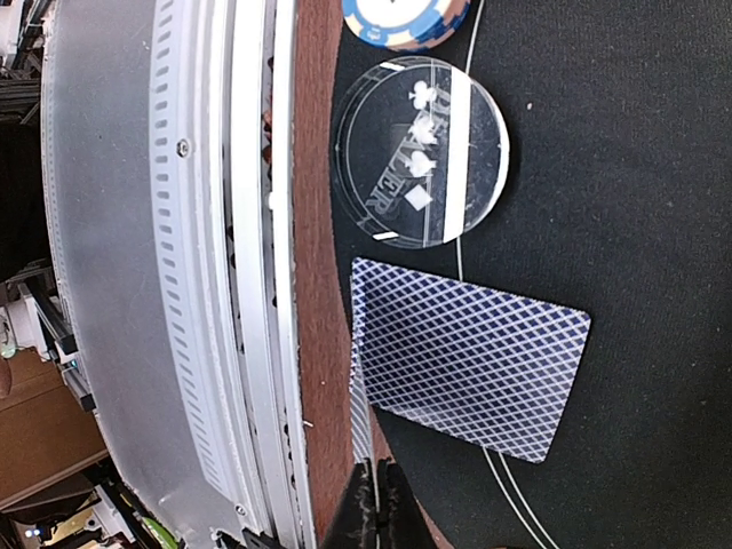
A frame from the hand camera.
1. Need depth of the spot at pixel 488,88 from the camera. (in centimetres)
10 centimeters
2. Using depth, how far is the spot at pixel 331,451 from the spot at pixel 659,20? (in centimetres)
22 centimeters
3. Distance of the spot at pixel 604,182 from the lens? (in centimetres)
9 centimeters
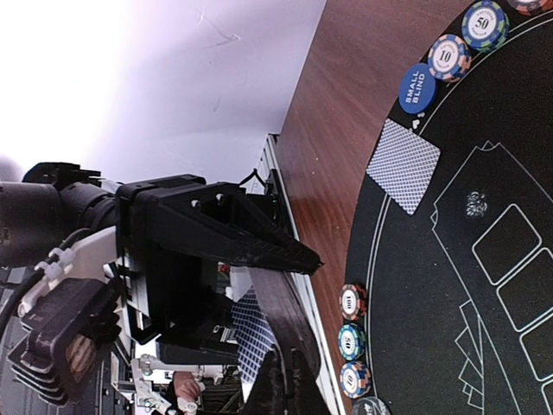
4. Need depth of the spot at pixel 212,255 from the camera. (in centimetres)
13 centimeters
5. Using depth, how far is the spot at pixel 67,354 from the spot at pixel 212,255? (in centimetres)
7 centimeters
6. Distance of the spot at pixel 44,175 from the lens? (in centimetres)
20 centimeters
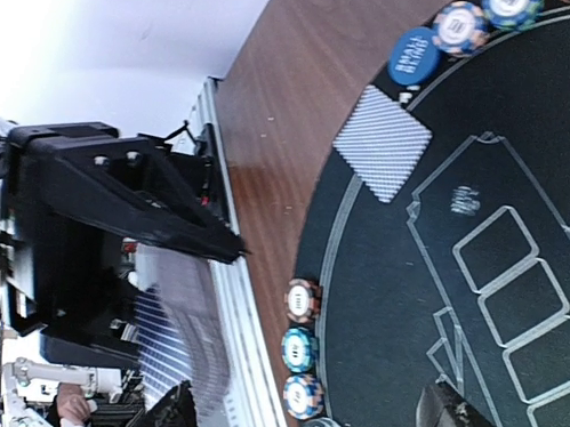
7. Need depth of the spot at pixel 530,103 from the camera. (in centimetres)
18 centimeters
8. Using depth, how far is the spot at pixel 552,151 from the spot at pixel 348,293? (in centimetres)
18 centimeters
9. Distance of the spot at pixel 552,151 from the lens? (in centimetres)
17 centimeters
